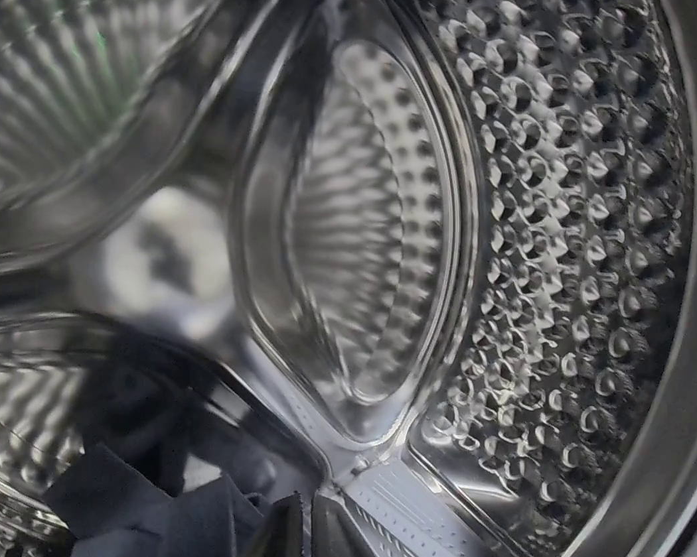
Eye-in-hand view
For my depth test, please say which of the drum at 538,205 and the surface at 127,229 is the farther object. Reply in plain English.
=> Between the drum at 538,205 and the surface at 127,229, the greater distance from the camera belongs to the drum at 538,205.
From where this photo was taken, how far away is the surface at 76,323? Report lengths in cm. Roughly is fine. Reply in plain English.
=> Seen from the camera, the surface at 76,323 lies at a depth of 16 centimetres.
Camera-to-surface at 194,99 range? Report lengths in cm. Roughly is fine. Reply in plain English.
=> The surface at 194,99 sits 17 centimetres from the camera.
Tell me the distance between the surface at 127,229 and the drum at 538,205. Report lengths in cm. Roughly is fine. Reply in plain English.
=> The direct distance between the surface at 127,229 and the drum at 538,205 works out to 27 centimetres.
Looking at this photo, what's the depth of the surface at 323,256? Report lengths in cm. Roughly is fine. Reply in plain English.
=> Along the camera's viewing axis, the surface at 323,256 is 24 centimetres out.
